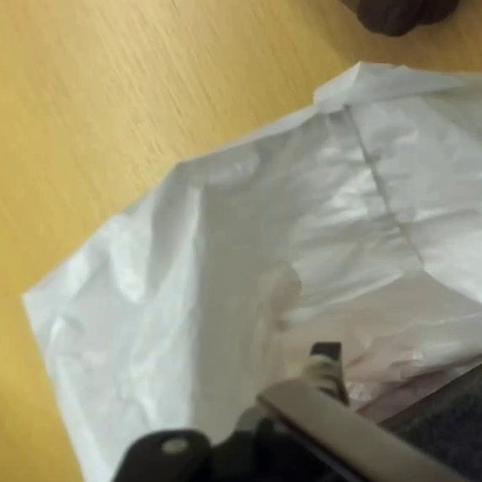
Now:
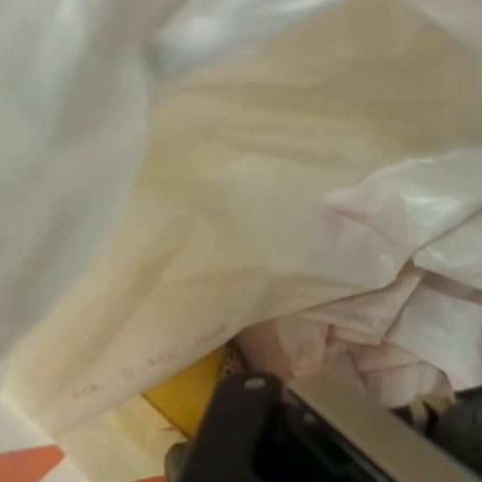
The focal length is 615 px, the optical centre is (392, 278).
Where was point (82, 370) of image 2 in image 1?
hidden
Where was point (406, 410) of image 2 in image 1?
on the gripper
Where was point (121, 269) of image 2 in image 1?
hidden
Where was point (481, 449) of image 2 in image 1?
on the gripper
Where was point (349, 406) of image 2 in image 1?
on the gripper
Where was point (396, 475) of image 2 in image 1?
on the gripper
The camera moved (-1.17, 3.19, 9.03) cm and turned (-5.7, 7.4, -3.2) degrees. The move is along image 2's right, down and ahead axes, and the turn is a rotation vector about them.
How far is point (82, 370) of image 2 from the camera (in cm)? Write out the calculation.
Same point in image 1: hidden, so can't triangulate
Depth ≈ 20.6 cm
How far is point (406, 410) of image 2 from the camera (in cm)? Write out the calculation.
Same point in image 1: it moves with the camera, so can't triangulate
Depth ≈ 12.5 cm
